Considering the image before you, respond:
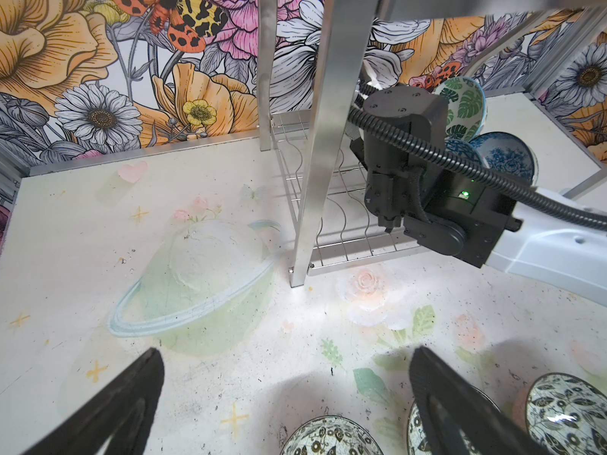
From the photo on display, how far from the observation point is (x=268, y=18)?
0.263 metres

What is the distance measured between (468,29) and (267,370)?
0.686m

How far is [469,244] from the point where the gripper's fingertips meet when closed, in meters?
0.207

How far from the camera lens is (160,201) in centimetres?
43.3

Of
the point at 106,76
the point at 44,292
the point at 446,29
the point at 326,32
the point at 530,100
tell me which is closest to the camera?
the point at 326,32

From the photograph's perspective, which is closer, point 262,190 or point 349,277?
point 349,277

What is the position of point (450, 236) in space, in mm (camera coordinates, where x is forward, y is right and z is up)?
(229, 126, -7)

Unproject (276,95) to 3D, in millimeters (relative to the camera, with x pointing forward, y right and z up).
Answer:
(503, -55, 248)

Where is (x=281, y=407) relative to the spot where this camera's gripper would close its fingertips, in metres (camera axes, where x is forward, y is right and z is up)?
(0.225, -0.022, -0.160)

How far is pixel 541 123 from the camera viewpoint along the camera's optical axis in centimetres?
61.3

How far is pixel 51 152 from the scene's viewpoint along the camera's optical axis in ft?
1.488

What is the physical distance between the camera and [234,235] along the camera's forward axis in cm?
41.7

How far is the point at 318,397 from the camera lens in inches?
12.96

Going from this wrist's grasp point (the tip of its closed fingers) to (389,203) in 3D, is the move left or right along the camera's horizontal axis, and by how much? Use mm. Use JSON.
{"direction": "right", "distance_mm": 96}

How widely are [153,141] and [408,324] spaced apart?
0.561 m

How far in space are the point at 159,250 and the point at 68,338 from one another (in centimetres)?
15.1

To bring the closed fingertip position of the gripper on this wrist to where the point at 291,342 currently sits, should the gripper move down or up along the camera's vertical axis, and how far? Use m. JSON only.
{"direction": "down", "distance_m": 0.099}

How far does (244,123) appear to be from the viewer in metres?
0.535

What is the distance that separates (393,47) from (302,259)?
0.449 metres

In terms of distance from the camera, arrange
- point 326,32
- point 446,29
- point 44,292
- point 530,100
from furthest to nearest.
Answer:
point 530,100 > point 446,29 > point 44,292 > point 326,32

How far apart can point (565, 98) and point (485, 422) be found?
91.2 centimetres

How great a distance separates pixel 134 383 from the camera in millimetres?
74

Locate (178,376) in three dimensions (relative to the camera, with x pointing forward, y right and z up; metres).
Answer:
(0.322, -0.160, -0.178)

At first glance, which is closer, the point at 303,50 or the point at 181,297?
the point at 181,297

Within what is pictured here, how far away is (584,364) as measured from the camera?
0.380 metres

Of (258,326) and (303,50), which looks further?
(303,50)

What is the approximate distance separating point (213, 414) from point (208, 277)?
0.163 m
